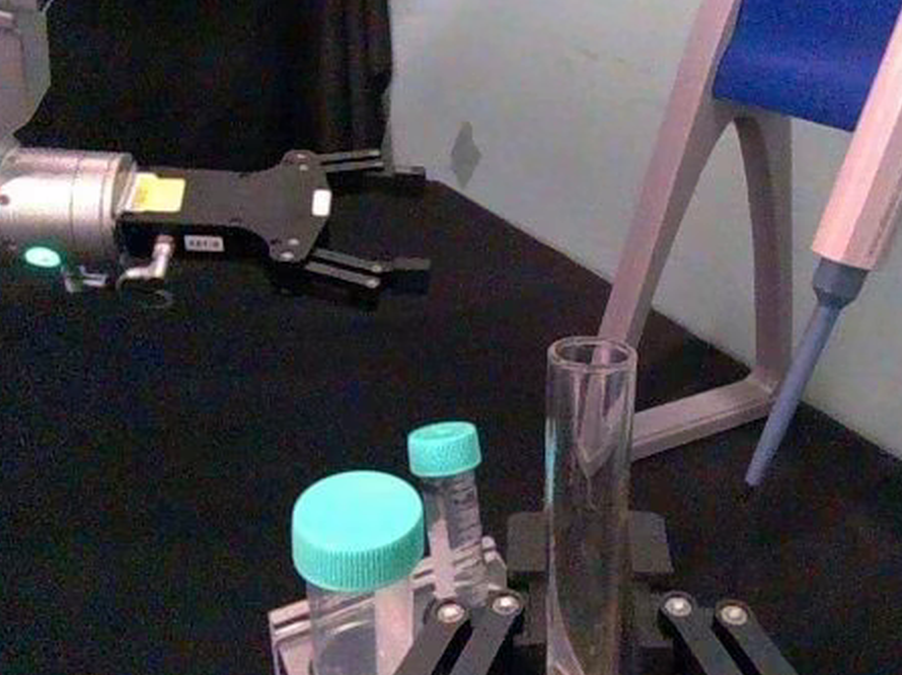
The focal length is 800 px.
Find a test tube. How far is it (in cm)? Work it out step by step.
Position in the image: (590, 623)
Endpoints: (547, 516), (628, 519)
Size in pixels = √((628 − 547)² + (519 − 516)²) = 81 px
True size ≈ 1.5 cm
Distance = focal length × true size / size in pixels = 800 × 1.5 / 81 = 14.8 cm
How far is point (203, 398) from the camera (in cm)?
48.7
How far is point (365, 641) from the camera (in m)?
0.21
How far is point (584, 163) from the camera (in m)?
0.70
